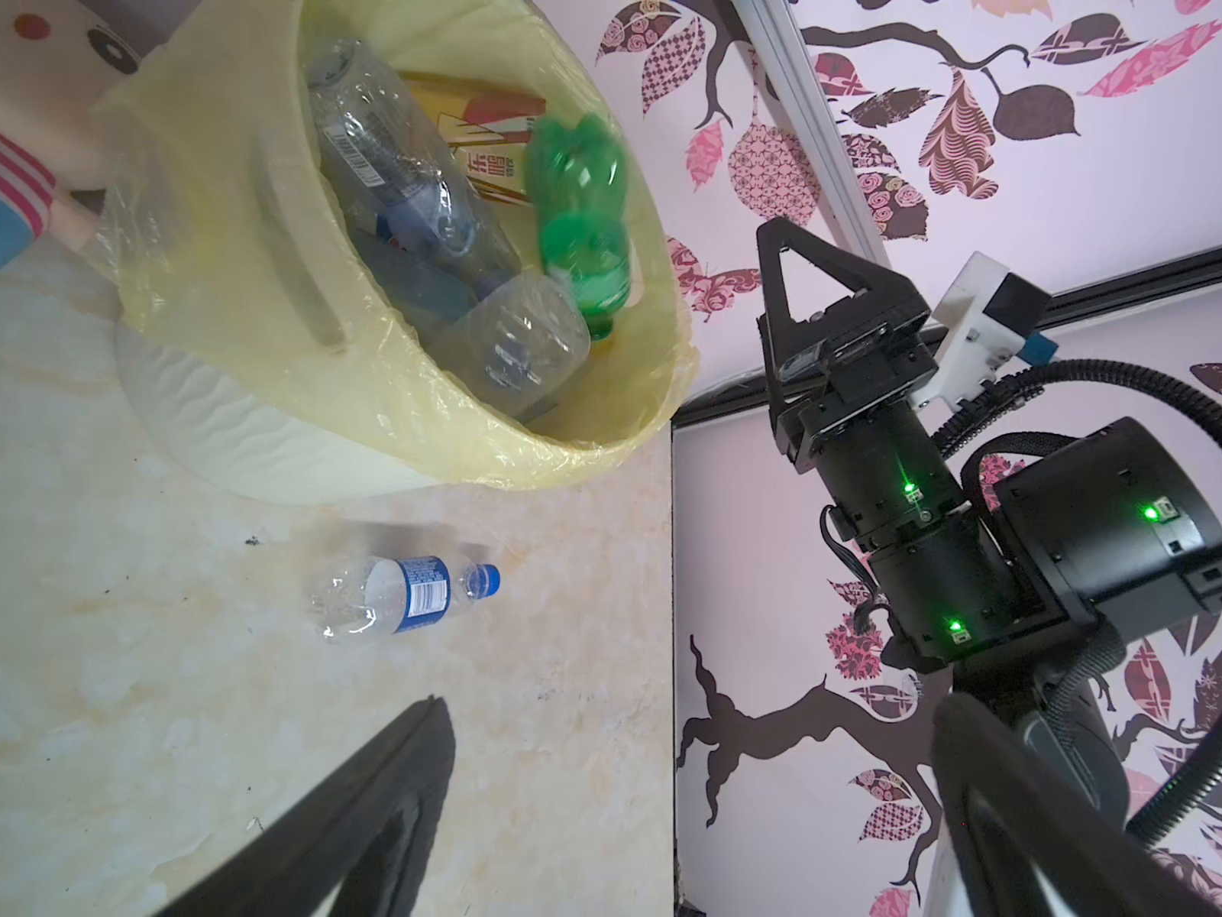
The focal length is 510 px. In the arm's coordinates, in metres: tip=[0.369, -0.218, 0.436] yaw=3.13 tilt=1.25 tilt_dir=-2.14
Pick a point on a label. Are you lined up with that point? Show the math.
Label: pixel (428, 578)
Where the gripper would land if it went straight down: (56, 727)
Gap right in the picture ≈ 0.167 m
Gap up in the picture ≈ 0.103 m
Picture right, in the arm's axes = (cos(yaw), sin(yaw)) = (cos(3.13), sin(3.13)) = (-1.000, 0.012)
Picture up, in the arm's axes = (-sin(yaw), cos(yaw)) = (-0.012, -1.000)
Move = gap right × picture right + gap up × picture up = 0.167 × (-1.000, 0.012) + 0.103 × (-0.012, -1.000) = (-0.168, -0.101) m
Goal = tip + move = (0.369, -0.218) + (-0.168, -0.101) = (0.201, -0.319) m
Length of the move = √((-0.168)² + (-0.101)²) = 0.196 m
Lined up (within 0.02 m)? 0.196 ≥ 0.02, so no
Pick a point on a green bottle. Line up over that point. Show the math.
Green bottle: pixel (575, 157)
Where the gripper would land if it went straight down: (56, 727)
Gap right in the picture ≈ 0.059 m
Gap up in the picture ≈ 0.309 m
Picture right, in the arm's axes = (cos(yaw), sin(yaw)) = (cos(3.13), sin(3.13)) = (-1.000, 0.012)
Picture up, in the arm's axes = (-sin(yaw), cos(yaw)) = (-0.012, -1.000)
Move = gap right × picture right + gap up × picture up = 0.059 × (-1.000, 0.012) + 0.309 × (-0.012, -1.000) = (-0.063, -0.308) m
Goal = tip + move = (0.369, -0.218) + (-0.063, -0.308) = (0.306, -0.526) m
Length of the move = √((-0.063)² + (-0.308)²) = 0.314 m
Lined up already (within 0.02 m)? 0.314 ≥ 0.02, so no
